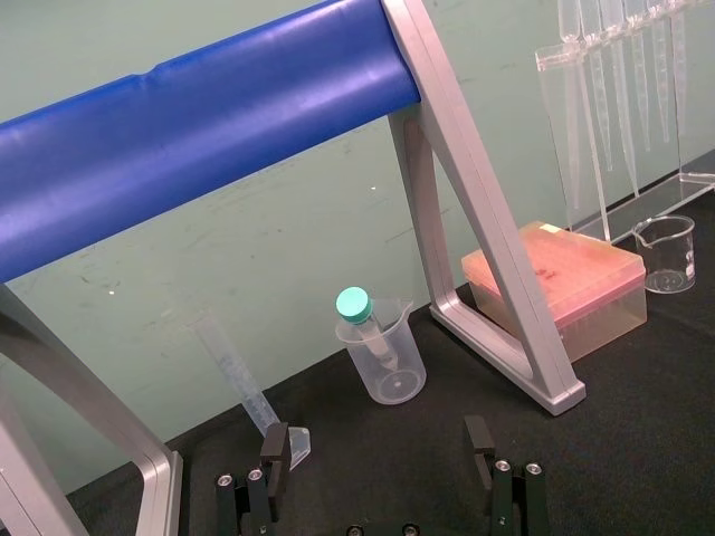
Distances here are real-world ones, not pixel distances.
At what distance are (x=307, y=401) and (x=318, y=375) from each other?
0.033 m

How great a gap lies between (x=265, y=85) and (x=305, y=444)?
0.250 metres

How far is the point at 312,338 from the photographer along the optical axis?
2.460 feet

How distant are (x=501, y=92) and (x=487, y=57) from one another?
5.7 cm

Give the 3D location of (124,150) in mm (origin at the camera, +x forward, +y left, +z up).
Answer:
(233, 125, 63)

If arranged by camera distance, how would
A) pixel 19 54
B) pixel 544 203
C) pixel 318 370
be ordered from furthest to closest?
pixel 544 203
pixel 19 54
pixel 318 370

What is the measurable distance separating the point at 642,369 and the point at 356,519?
19.9 centimetres

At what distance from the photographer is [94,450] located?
2.360 feet

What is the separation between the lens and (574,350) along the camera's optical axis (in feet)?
0.960

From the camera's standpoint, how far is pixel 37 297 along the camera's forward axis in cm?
62.1

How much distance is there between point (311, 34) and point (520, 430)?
0.264 metres

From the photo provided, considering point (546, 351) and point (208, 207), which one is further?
point (208, 207)

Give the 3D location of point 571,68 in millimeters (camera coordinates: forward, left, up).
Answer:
(270, -129, 123)

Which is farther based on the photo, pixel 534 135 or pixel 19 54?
pixel 534 135

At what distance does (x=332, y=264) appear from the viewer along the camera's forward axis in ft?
2.317

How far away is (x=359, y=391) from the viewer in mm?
375

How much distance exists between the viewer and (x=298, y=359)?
2.478ft

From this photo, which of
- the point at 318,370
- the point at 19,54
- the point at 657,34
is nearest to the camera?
the point at 657,34

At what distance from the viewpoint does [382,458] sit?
30.2 centimetres

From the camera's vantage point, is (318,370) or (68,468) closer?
(318,370)

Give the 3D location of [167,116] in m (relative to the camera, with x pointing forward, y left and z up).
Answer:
(0.234, 0.103, 0.081)

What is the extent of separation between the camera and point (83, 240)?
0.238 meters
